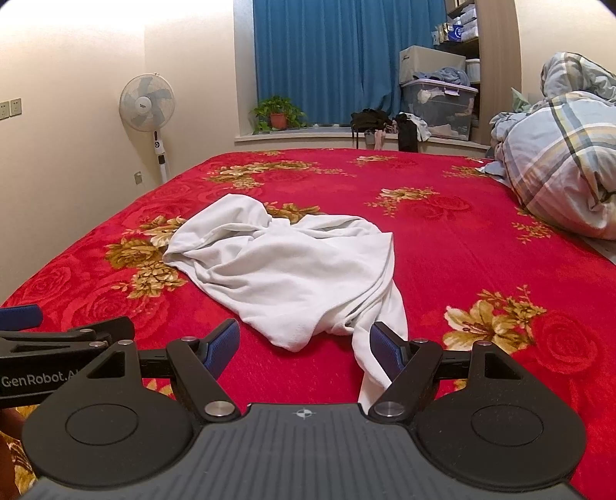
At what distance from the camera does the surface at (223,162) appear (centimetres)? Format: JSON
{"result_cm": 133.3}
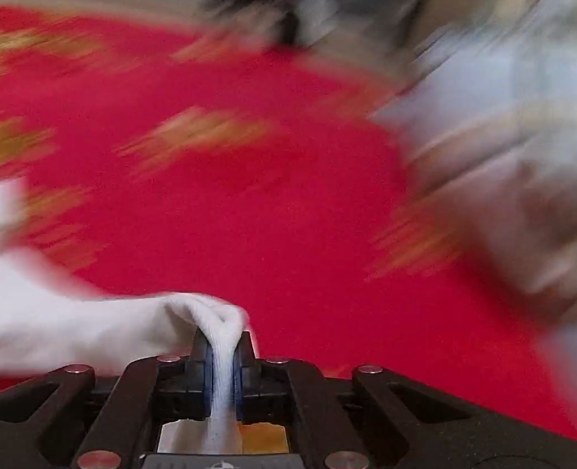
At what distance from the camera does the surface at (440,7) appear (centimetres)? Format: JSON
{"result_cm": 178.5}
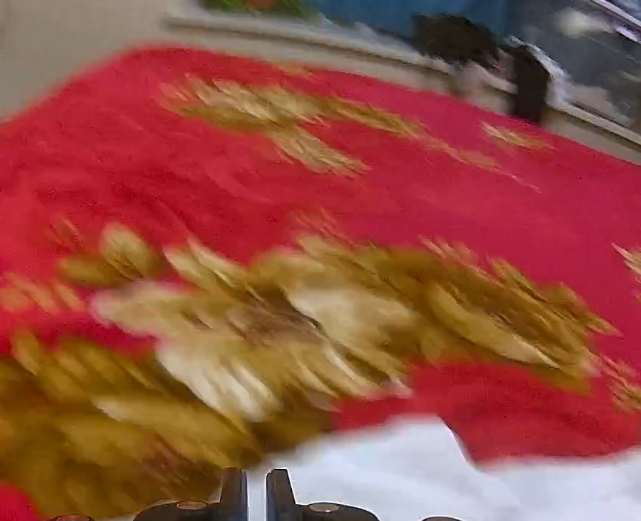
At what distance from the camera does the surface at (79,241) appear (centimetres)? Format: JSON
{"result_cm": 37.4}
